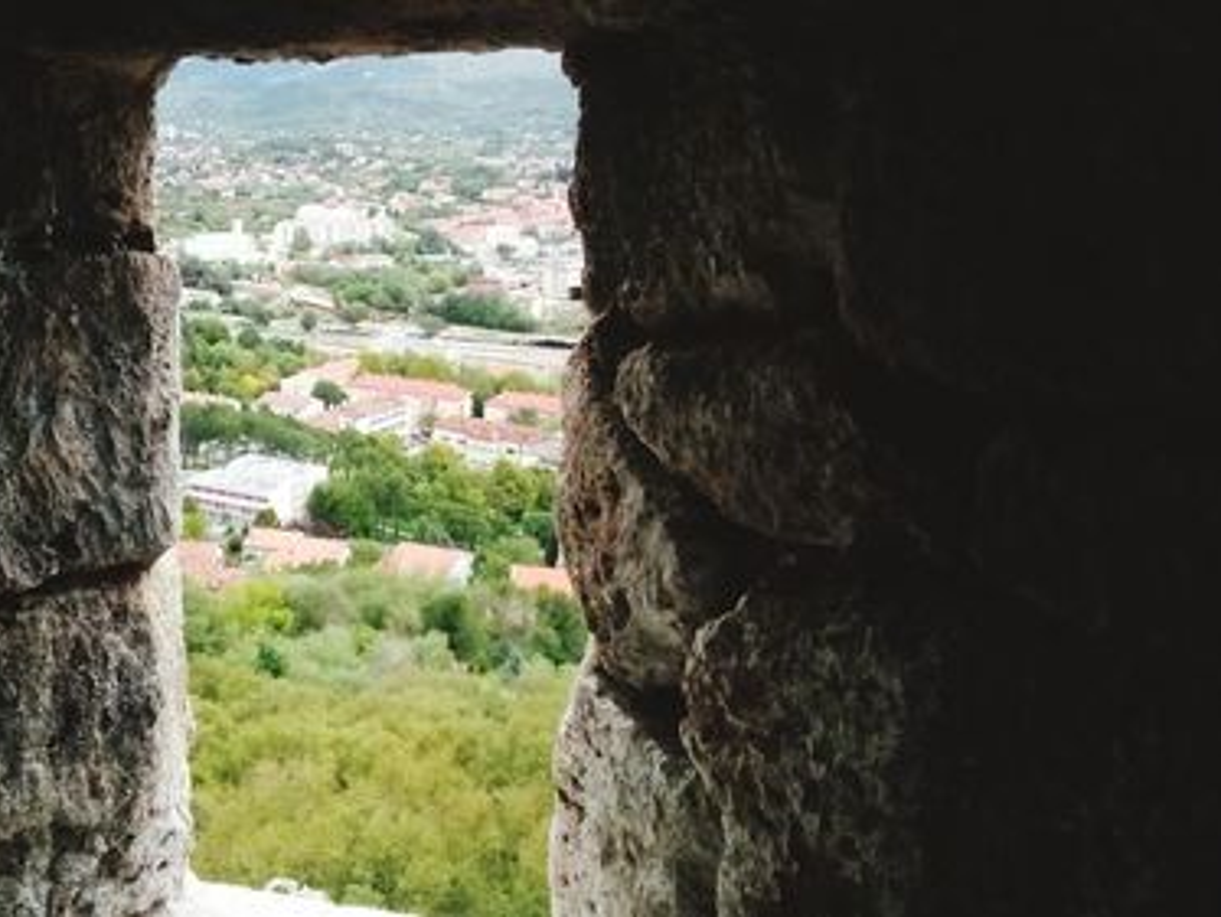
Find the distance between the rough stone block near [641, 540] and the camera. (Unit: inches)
101.6 inches.

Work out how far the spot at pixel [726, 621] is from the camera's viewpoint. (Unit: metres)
2.501 metres.

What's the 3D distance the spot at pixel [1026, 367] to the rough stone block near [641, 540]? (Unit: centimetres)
44.7 centimetres.

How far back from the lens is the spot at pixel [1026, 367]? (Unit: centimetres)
232.8 centimetres.

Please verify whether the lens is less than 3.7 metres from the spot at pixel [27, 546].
Yes.

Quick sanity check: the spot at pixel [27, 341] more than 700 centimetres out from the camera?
No.

